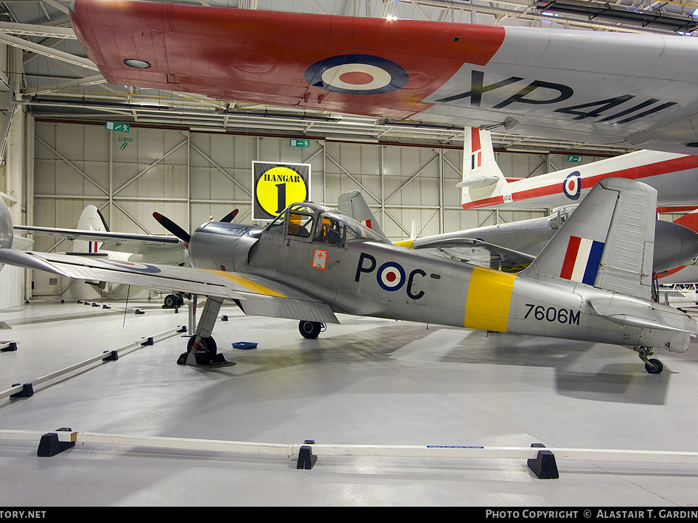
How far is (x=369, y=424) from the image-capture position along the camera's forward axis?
11.7ft

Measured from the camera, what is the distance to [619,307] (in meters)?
4.79

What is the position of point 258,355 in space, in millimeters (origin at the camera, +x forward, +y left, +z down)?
(6599, 1433, 1481)

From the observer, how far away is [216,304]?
550 cm

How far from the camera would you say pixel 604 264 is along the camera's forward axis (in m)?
5.11

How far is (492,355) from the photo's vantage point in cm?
688

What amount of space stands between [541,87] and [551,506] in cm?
444

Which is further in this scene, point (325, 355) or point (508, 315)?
point (325, 355)

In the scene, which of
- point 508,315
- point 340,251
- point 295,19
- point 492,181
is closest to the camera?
point 295,19

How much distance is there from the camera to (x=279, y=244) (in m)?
6.80

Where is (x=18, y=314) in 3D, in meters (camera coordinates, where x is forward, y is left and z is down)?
(13.10, 10.52, 1.69)

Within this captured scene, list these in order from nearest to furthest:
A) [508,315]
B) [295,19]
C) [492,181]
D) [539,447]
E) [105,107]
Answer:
[539,447]
[295,19]
[508,315]
[492,181]
[105,107]

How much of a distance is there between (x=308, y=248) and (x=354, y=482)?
437cm

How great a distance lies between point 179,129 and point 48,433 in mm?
22750

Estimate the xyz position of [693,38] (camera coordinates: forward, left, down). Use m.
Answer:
(4.45, -3.56, -2.32)

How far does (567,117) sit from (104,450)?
6.35 meters

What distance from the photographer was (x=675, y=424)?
142 inches

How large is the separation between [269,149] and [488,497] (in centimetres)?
2331

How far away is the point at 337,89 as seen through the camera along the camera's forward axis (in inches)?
202

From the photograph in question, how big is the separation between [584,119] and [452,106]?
1.85m

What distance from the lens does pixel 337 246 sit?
643cm

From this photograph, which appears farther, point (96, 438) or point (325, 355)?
point (325, 355)

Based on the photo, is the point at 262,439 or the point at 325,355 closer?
the point at 262,439
